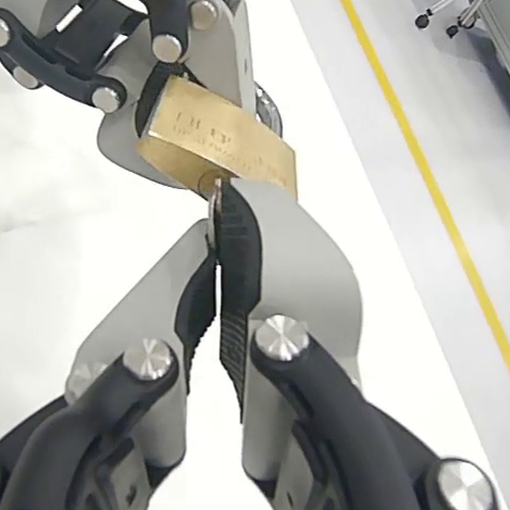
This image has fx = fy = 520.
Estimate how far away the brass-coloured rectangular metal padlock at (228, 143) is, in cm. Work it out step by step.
Actual size: about 2.8 cm
Edge pixels: (203, 194), (245, 110)
Size in pixels = sqrt((245 - 203)^2 + (194 - 110)^2) = 94 px
Distance = focal length * actual size / size in pixels = 520 * 2.8 / 94 = 15.5 cm
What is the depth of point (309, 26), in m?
2.035
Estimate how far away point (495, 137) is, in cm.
264.0
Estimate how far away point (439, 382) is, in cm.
41.2
